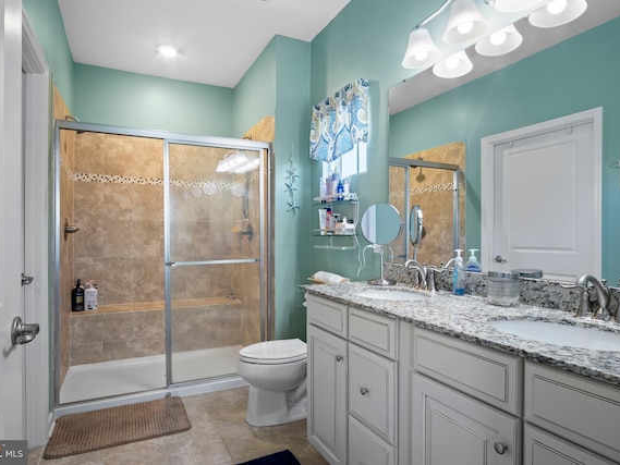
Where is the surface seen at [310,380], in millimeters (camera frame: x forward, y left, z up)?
(2003, 1, -786)

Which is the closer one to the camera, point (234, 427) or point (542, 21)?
point (542, 21)

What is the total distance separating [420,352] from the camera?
51.3 inches

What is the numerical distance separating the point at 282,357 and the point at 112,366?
1.92m

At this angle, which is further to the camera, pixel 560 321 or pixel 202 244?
pixel 202 244

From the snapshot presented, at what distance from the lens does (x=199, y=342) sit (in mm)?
2915

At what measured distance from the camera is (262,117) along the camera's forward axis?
3.26 metres

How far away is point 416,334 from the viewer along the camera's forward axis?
132 cm

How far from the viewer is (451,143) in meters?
1.85

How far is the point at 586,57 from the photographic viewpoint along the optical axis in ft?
4.37

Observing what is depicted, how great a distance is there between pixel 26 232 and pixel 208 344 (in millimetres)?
1475

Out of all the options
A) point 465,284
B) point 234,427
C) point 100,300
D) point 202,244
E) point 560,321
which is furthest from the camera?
point 100,300

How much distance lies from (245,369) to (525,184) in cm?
176

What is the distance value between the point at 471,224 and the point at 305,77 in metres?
1.97

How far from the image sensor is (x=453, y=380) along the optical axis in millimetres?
1168

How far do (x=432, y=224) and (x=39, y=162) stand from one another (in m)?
2.21

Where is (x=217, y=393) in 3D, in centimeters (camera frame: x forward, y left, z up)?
(280, 69, -120)

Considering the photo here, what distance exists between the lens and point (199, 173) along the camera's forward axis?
2890 mm

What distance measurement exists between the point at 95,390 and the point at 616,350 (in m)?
3.08

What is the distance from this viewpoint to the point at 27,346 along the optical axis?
6.75 feet

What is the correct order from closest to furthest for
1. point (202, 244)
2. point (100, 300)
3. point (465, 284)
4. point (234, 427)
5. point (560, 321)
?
point (560, 321) → point (465, 284) → point (234, 427) → point (202, 244) → point (100, 300)

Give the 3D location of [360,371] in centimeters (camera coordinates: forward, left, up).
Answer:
(160, -21, -59)

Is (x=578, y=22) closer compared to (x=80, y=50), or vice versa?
(x=578, y=22)
